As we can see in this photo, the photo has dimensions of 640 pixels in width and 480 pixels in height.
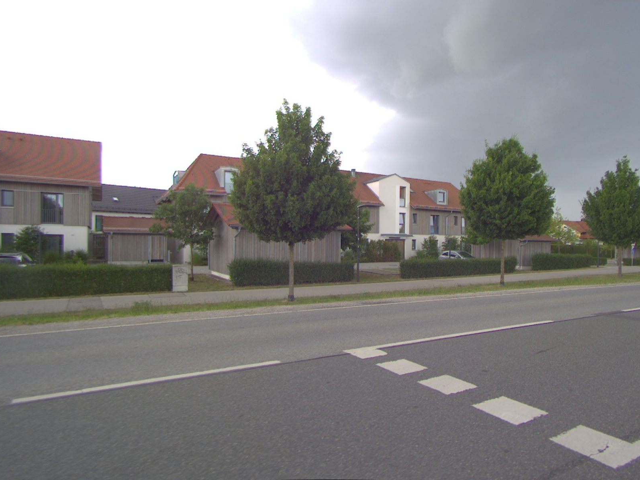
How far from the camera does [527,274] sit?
24.8 meters

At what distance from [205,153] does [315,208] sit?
95.5ft

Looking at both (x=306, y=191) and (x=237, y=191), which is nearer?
(x=306, y=191)

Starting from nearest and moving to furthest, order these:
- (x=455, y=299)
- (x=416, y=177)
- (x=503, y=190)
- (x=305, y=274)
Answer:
1. (x=455, y=299)
2. (x=503, y=190)
3. (x=305, y=274)
4. (x=416, y=177)

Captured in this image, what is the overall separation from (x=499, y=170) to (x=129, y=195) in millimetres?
55593

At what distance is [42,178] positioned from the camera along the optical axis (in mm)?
27805

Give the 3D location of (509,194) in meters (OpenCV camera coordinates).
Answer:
(9.09, -2.09, 18.68)

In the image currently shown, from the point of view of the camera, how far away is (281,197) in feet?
41.7

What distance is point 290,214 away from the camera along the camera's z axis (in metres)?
12.4

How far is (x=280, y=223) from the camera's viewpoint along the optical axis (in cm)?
1323

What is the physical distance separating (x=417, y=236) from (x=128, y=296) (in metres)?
36.1

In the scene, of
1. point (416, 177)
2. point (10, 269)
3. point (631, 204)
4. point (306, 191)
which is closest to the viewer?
point (306, 191)

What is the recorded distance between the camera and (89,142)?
33834 millimetres

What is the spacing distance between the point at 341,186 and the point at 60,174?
82.3ft

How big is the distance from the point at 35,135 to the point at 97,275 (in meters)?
23.0

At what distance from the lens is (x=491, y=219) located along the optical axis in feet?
61.8

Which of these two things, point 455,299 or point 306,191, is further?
point 306,191

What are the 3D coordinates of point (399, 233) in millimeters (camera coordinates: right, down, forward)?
(9055, -722, 44406)

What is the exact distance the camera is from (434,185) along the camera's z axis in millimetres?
51699

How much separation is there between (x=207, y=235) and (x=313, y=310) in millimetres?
14160

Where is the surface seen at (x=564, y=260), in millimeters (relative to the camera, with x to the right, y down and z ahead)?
(20597, 1638, 32602)

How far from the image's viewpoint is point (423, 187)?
48511 millimetres
